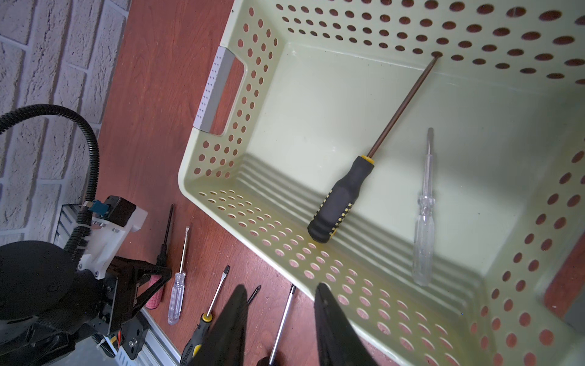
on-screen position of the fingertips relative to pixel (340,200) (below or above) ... below
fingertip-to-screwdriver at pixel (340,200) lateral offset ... right 5.2 centimeters
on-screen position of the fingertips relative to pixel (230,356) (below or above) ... above
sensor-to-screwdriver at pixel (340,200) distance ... 19.8 centimeters
